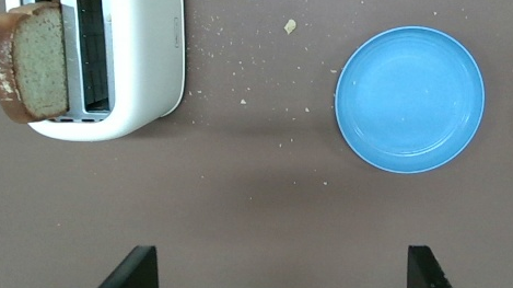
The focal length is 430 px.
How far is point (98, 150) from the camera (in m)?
0.600
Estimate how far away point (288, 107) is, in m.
0.588
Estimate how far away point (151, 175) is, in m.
0.606
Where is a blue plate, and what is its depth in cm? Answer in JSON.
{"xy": [410, 89], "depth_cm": 57.7}
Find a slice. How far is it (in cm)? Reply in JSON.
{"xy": [26, 35], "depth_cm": 36.3}
